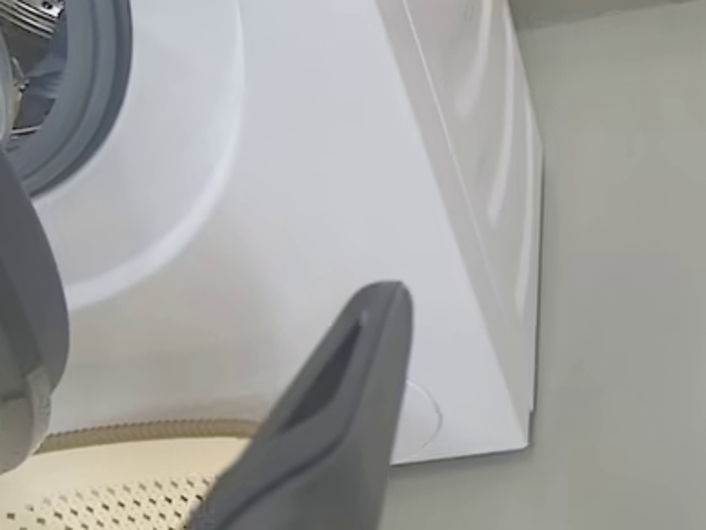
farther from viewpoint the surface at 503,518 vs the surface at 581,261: the surface at 581,261
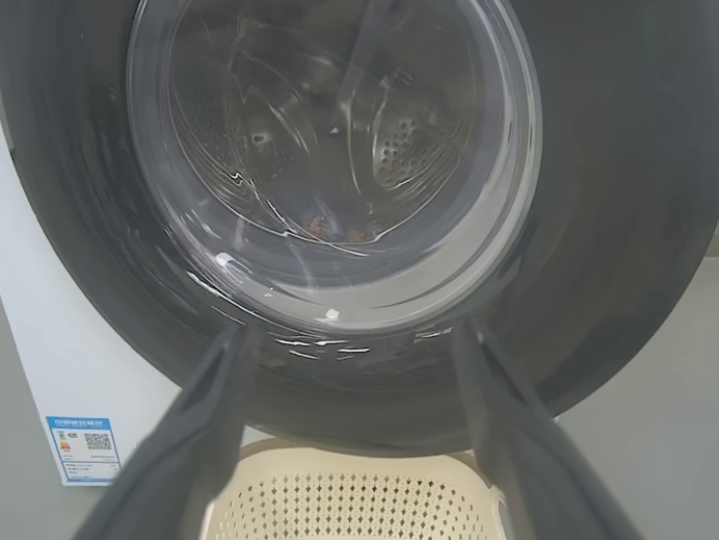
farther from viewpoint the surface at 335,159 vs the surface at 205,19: the surface at 335,159
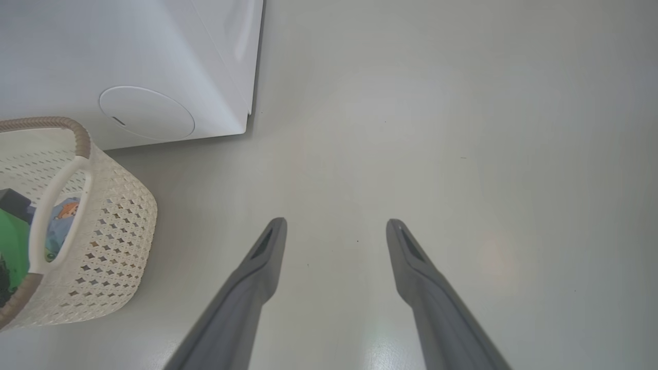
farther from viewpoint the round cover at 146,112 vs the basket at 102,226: the round cover
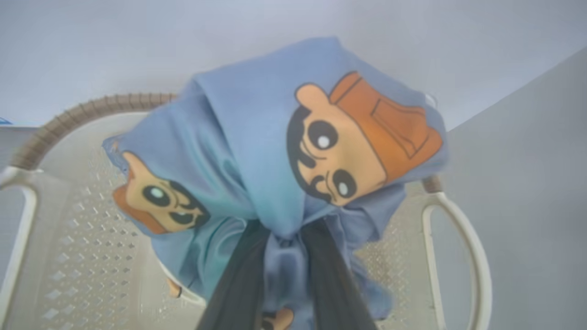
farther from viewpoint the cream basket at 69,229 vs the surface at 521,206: the surface at 521,206
